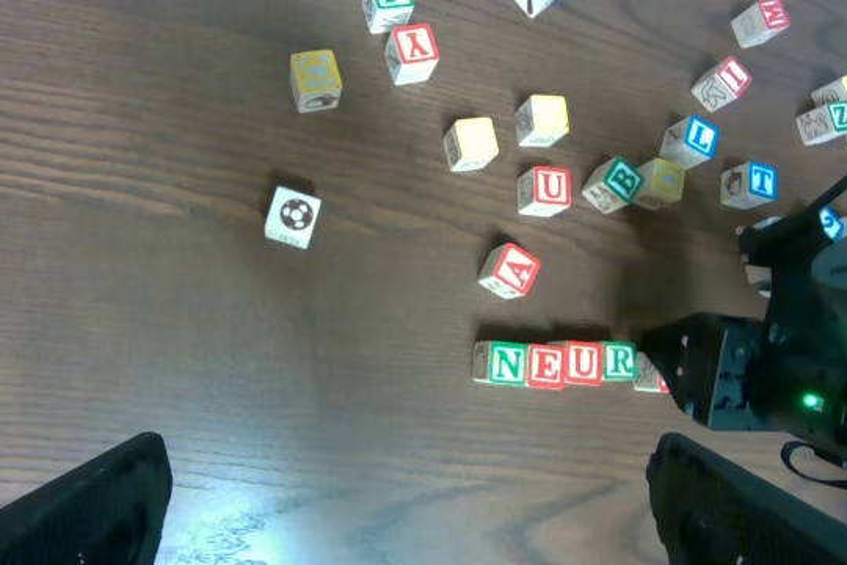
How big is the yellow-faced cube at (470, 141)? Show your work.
Physical size ≈ 3.7 cm
Edges: (466, 120), (475, 169)
Size in the image = √((475 - 466)² + (169 - 120)²) = 50 px
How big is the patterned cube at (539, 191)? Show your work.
Physical size ≈ 3.9 cm
Edges: (518, 191), (570, 191)
Size in the image = 570 - 518 = 52 px
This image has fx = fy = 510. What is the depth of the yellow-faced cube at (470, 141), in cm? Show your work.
Distance = focal length · physical size / size in the image = 510 · 3.7 / 50 = 37.7 cm
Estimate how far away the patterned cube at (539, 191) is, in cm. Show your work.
Distance = focal length · physical size / size in the image = 510 · 3.9 / 52 = 38.2 cm
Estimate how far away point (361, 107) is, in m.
0.390
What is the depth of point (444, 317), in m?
0.383
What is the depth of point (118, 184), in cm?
33.9
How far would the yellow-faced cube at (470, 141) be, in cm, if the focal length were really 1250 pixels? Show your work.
Distance = focal length · physical size / size in the image = 1250 · 3.7 / 50 = 92.5 cm
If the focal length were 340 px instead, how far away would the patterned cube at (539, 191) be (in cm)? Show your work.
Distance = focal length · physical size / size in the image = 340 · 3.9 / 52 = 25.5 cm
